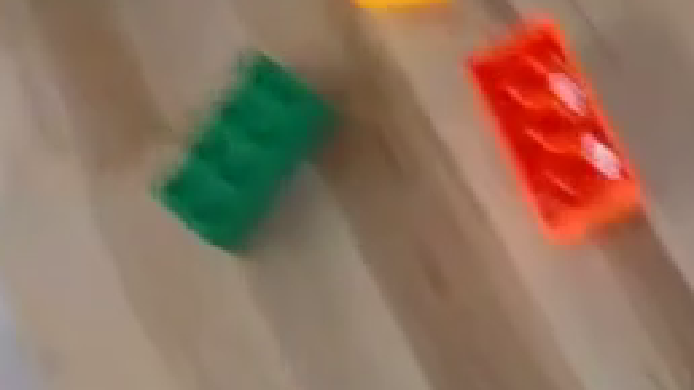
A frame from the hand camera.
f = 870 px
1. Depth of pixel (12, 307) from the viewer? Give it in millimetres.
around 354 millimetres
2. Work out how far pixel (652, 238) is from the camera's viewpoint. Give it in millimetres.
around 265 millimetres
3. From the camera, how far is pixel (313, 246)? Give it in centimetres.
around 31.0 centimetres
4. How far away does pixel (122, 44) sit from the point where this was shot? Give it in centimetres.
around 36.4 centimetres
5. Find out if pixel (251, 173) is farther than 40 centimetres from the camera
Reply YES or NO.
NO
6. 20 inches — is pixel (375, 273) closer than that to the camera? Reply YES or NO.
YES
